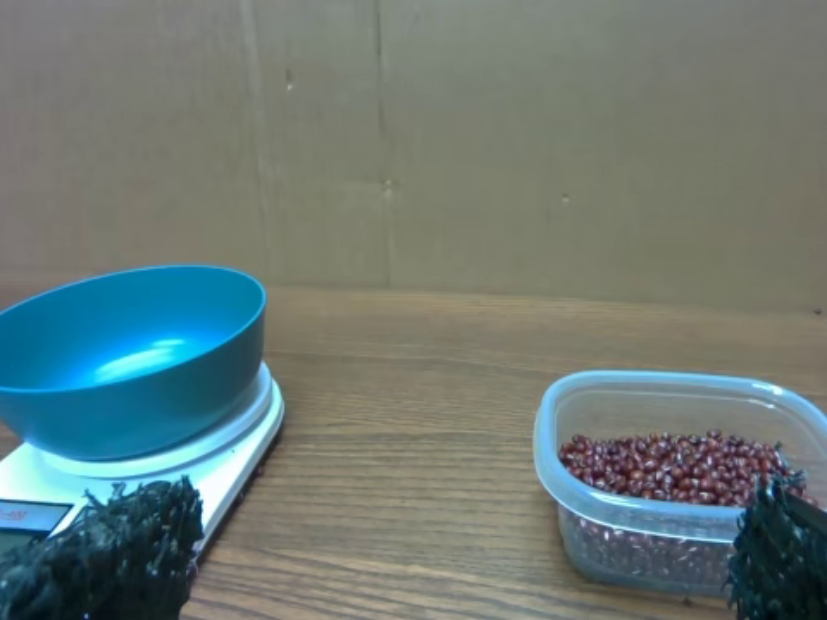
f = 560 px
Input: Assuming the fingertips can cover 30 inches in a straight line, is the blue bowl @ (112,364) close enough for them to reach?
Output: yes
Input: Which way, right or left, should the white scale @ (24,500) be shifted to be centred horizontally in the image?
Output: right
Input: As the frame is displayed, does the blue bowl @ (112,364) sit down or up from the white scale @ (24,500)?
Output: up
